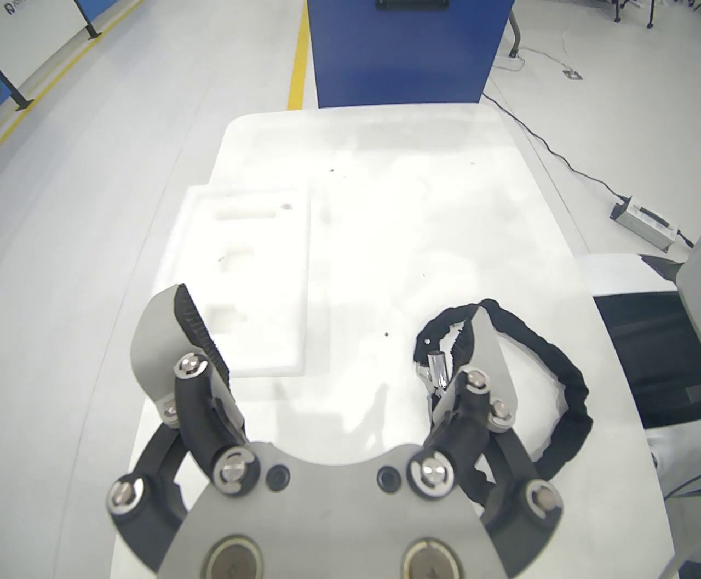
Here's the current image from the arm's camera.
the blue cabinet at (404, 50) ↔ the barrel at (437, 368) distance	653 mm
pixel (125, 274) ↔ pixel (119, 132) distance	1205 mm
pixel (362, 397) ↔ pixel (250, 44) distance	2916 mm
